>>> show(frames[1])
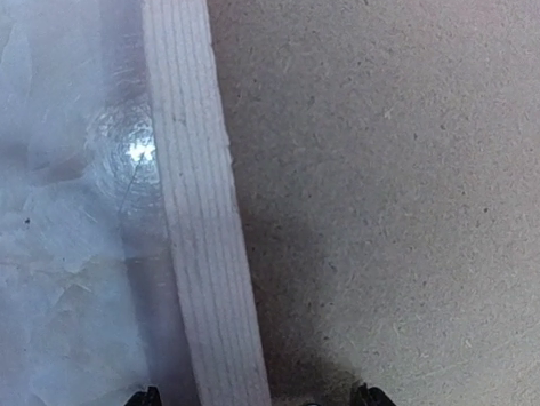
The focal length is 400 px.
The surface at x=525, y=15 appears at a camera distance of 11.5 cm.
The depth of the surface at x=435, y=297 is 10.4 cm.
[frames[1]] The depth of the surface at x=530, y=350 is 11.0 cm.
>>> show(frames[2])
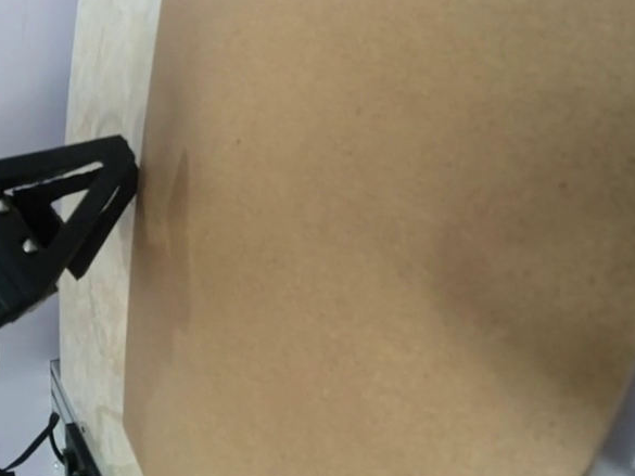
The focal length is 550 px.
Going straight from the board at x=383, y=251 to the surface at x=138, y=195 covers 22.1 cm.
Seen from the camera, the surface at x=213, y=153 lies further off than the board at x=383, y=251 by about 8.6 cm.
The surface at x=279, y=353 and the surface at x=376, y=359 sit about 5.6 cm from each other.
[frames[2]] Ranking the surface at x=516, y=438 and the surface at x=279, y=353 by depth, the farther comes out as the surface at x=279, y=353.
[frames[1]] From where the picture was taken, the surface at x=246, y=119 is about 9.7 cm away.
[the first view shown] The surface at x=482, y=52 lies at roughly 11.0 cm from the camera.
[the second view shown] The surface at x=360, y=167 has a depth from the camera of 17.7 cm.
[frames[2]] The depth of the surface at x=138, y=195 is 34.3 cm.
